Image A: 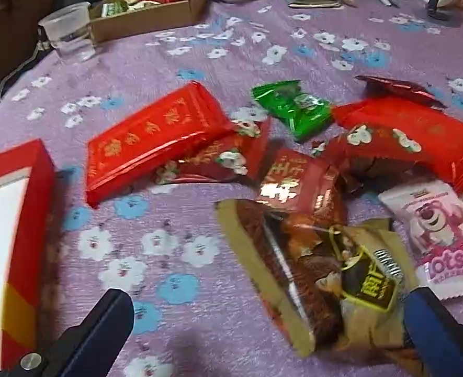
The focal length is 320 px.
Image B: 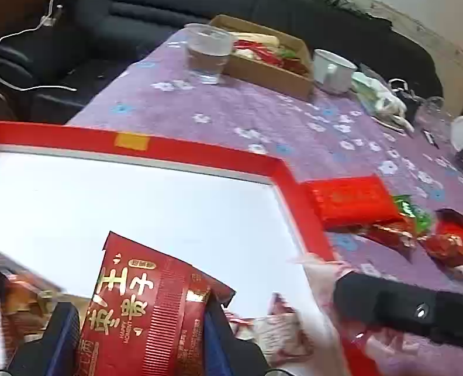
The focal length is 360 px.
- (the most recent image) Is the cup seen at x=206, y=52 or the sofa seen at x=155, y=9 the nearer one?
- The cup is closest.
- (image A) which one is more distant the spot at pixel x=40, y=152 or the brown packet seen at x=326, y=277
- The spot at pixel x=40, y=152 lies farther out.
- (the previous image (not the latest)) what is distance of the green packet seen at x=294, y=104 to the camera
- Its depth is about 21.9 cm.
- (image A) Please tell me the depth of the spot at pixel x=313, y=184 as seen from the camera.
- It's roughly 16.0 cm from the lens.
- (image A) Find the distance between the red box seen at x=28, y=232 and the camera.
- Somewhere near 16.0 cm.
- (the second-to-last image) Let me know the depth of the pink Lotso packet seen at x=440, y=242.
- 12.4 cm, roughly.
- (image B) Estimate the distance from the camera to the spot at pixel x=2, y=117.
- The camera is 114.2 cm from the spot at pixel x=2, y=117.
